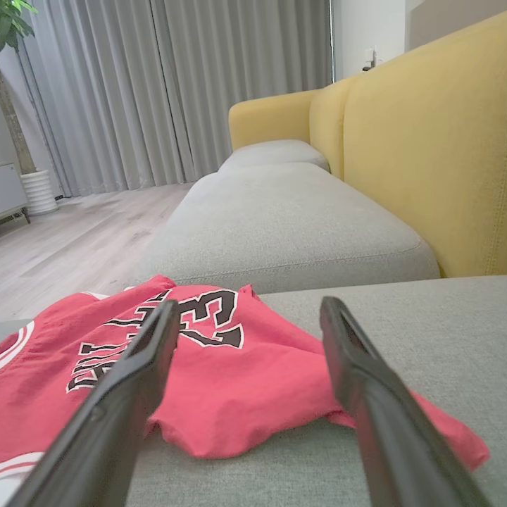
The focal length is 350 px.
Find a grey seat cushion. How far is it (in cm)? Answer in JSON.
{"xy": [271, 227], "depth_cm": 66.0}
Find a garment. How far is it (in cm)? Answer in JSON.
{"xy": [249, 389], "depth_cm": 23.2}
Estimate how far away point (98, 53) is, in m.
3.197
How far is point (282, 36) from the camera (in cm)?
305.5
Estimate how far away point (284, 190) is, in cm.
91.6
